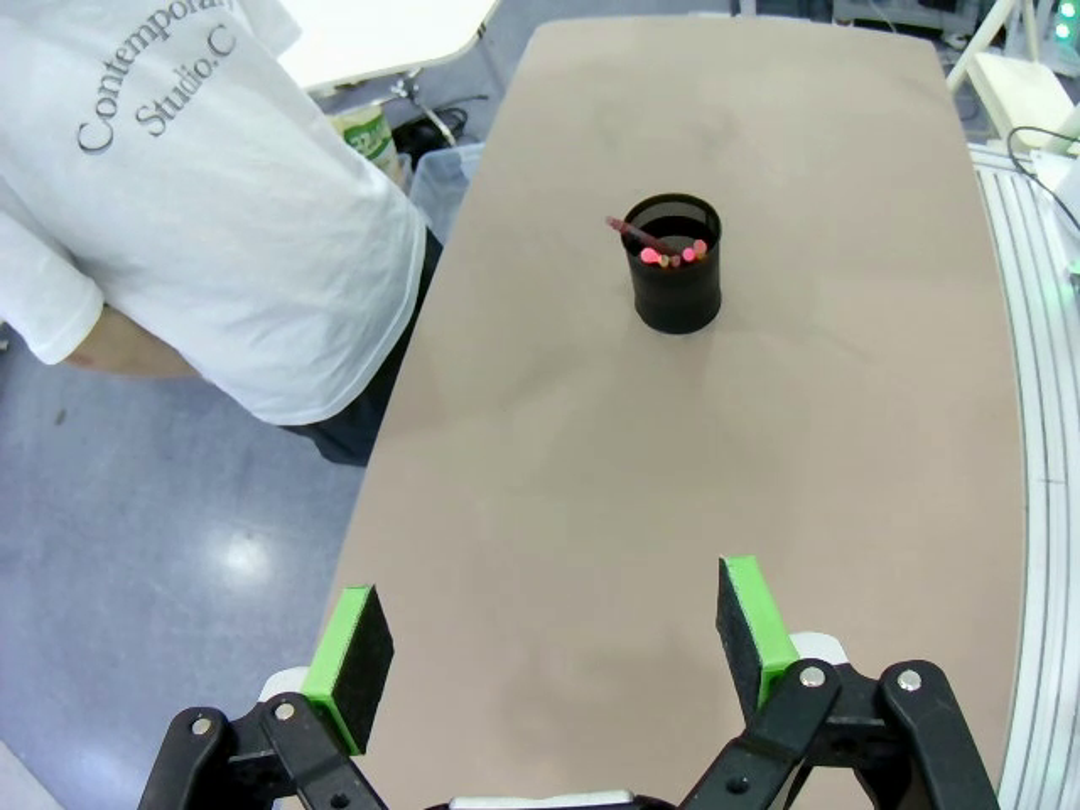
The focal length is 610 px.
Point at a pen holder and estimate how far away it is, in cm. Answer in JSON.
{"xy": [677, 299], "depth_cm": 49.7}
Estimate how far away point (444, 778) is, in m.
0.438
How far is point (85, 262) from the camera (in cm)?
48.3
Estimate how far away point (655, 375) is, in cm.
53.9
